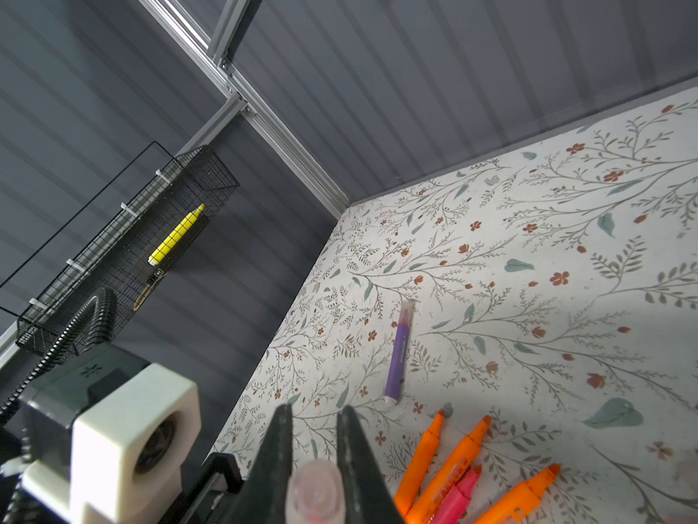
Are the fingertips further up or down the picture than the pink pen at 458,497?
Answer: In the picture, the fingertips appear further up.
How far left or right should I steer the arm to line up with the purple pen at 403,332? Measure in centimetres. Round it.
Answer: It's 11 centimetres to the right.
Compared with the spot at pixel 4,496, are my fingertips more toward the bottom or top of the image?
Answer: The fingertips are nearer the top of the image than the spot at pixel 4,496.
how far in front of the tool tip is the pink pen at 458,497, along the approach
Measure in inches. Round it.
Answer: Looks like 3 inches.
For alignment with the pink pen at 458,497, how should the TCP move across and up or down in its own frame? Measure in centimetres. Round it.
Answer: Move the gripper 11 centimetres to the right and 18 centimetres down.
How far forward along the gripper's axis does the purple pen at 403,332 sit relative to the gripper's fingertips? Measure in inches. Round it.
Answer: 10 inches in the pointing direction.
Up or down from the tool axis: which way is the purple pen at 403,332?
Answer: The gripper should go down.
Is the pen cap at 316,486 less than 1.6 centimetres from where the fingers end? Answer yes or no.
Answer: no
